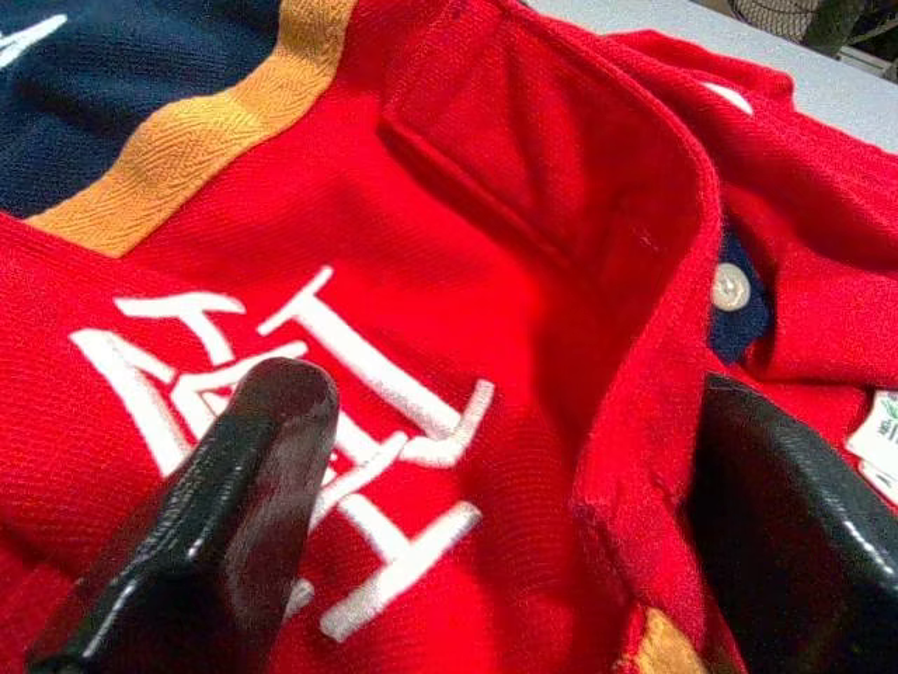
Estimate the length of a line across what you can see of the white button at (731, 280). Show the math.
True size ≈ 1.2 cm
Opposite edges: (731, 263), (731, 311)
Size in pixels = 311 - 263 = 48 px
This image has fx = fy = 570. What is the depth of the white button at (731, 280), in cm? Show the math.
Depth = focal length · true size / size in pixels = 570 · 1.2 / 48 = 14.2 cm
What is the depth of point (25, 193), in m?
0.12
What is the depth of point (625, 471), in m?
0.07
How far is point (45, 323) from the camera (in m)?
0.10
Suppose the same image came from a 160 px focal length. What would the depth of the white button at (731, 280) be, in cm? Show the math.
Depth = focal length · true size / size in pixels = 160 · 1.2 / 48 = 4.0 cm
